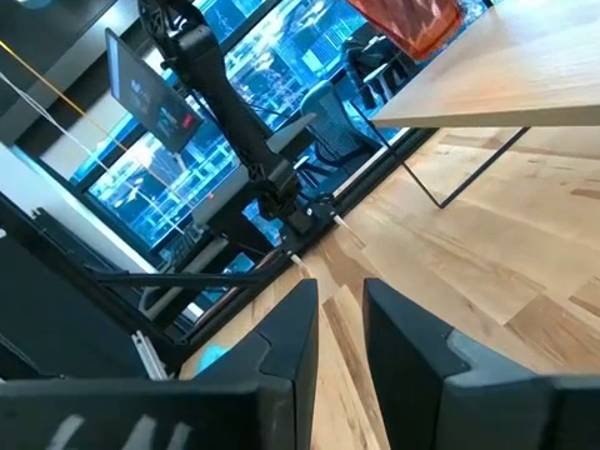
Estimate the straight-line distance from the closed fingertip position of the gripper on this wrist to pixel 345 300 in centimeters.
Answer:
42.4

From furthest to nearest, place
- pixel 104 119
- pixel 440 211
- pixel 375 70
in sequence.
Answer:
pixel 104 119 > pixel 375 70 > pixel 440 211

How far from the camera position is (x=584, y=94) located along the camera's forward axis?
18.2cm

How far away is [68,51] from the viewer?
11.111ft

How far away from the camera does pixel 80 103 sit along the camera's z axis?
11.497 ft

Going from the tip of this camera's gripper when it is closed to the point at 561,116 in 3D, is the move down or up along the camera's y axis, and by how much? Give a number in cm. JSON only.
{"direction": "up", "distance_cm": 7.1}

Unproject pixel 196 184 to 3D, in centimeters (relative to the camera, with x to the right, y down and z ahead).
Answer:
(-94.1, -37.1, 375.1)

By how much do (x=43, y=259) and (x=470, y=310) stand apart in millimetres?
700

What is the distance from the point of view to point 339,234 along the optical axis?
0.72m

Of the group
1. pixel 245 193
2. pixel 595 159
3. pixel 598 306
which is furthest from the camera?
pixel 245 193

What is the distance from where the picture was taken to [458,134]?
2.192 feet

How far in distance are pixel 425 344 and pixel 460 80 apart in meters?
0.33

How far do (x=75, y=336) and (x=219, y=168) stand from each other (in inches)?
69.85

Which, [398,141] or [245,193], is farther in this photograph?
[245,193]

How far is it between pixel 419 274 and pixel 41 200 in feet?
12.64

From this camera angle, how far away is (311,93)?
3.09 meters

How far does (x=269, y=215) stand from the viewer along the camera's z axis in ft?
2.52

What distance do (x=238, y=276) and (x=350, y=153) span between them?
232.4cm

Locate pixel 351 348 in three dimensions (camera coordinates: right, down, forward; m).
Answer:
(0.056, 0.132, 0.434)

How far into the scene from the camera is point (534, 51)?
10.54 inches

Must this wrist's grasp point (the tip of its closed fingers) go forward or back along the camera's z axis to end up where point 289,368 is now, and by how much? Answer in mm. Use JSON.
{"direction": "back", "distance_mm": 47}

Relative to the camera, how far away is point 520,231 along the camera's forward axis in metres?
0.38

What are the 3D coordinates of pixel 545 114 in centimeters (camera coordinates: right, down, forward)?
(12.3, -5.5, 20.1)

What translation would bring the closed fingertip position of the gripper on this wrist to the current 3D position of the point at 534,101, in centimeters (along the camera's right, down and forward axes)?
(11.2, -8.5, 10.5)

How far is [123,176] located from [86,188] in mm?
337

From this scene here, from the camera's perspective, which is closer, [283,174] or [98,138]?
[283,174]

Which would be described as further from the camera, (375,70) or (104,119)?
(104,119)
